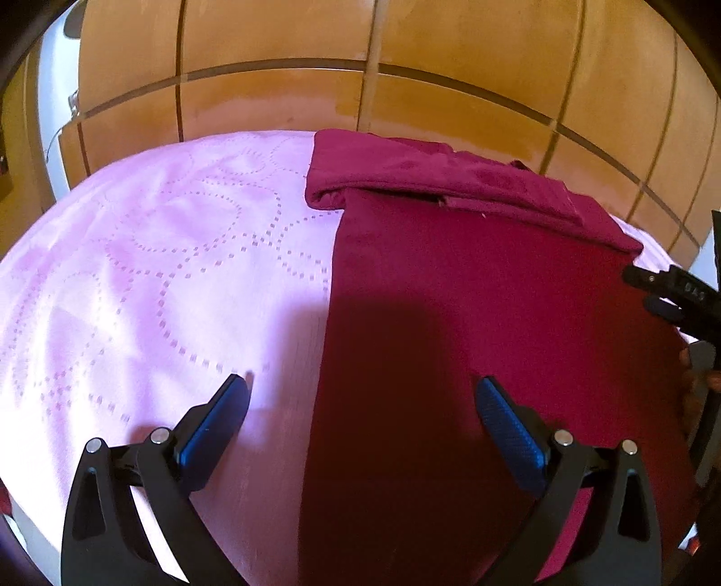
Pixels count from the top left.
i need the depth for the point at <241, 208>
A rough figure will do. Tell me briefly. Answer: About 0.20 metres from the camera.
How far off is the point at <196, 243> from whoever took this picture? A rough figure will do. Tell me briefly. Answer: The camera is 0.17 metres from the point at <196, 243>.
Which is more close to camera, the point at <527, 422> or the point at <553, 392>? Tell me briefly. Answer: The point at <527, 422>, it seems.
